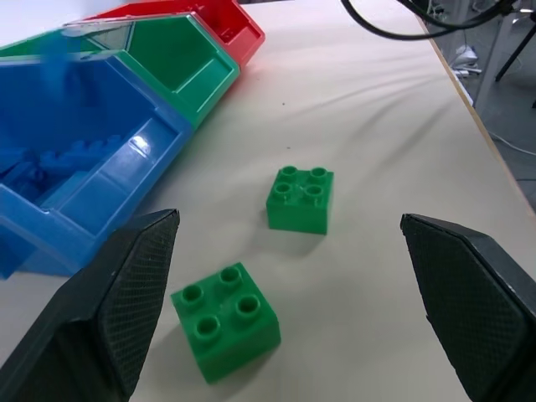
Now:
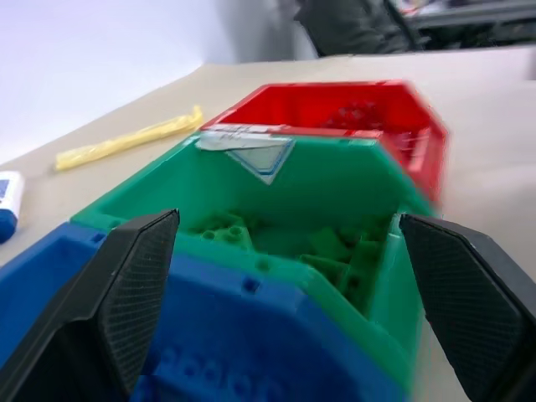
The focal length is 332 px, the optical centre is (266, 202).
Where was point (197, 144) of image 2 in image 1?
[62, 33]
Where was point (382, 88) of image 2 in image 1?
out of view
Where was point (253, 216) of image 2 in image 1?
hidden
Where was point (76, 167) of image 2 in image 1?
out of view
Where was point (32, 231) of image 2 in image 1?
out of view
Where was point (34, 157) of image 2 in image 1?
out of view
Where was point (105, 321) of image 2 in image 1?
on the gripper
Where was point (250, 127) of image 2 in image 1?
[105, 19]
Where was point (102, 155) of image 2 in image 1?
out of view
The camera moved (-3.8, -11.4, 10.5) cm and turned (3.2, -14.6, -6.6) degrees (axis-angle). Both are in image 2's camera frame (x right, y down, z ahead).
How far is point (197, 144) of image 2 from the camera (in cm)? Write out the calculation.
Same point in image 1: (62, 33)
Lens distortion: small
With the camera's turn undone = (62, 33) rotated by (-3.2, 14.6, 6.6) degrees = (184, 57)
Shift in y = 57 − 144 = -87 px
Pixels from centre = 57 − 202 = -145 px
Depth = (focal length × move down − pixels from centre × move ahead) / shift = (332 × (-11.4) − (-145) × 10.5) / (-87) = (-3784.8 − (-1522.5)) / (-87) = -2262.3 / (-87) = 26.0 cm
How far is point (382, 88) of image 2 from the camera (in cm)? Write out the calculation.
Same point in image 1: out of view, so can't triangulate
Estimated depth ≈ 29.2 cm
